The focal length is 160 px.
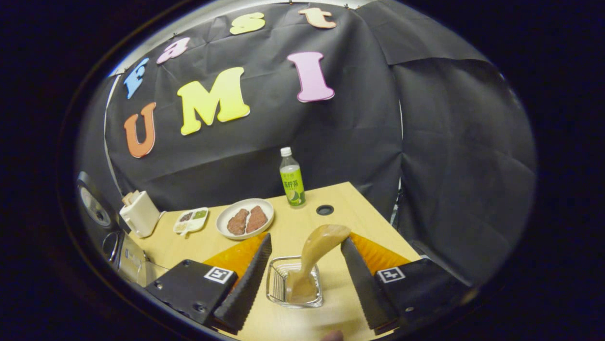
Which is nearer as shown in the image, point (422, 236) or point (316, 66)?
point (316, 66)

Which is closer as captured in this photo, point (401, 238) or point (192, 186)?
point (401, 238)

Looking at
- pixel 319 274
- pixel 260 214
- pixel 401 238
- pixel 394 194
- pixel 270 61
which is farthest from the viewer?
pixel 394 194

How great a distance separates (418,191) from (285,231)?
718 millimetres

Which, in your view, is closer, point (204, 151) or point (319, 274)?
point (319, 274)

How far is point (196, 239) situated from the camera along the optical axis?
369mm

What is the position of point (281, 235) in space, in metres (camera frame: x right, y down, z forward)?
(-0.055, 0.194, 0.372)

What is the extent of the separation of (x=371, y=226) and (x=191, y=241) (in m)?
0.554

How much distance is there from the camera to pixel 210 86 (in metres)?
0.513

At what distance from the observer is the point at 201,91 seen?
19.98 inches

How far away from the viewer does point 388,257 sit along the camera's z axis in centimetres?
8.1

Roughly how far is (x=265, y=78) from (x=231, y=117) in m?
0.246

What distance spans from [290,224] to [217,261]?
1.155 ft

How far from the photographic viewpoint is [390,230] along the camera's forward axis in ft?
0.997

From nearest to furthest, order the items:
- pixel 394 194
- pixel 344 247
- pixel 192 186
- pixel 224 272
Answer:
pixel 224 272 → pixel 344 247 → pixel 192 186 → pixel 394 194

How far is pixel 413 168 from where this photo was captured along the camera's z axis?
0.667 meters

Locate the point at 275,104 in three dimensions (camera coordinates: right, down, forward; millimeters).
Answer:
(-111, -312, 589)

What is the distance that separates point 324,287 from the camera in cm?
20.2

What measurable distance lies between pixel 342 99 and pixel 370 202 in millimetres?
644

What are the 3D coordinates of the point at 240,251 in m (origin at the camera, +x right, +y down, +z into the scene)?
(-0.049, 0.071, 0.097)

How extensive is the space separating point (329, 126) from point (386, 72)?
1.679 ft

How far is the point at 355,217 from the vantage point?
1.262ft

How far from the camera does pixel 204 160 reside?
59.2 cm
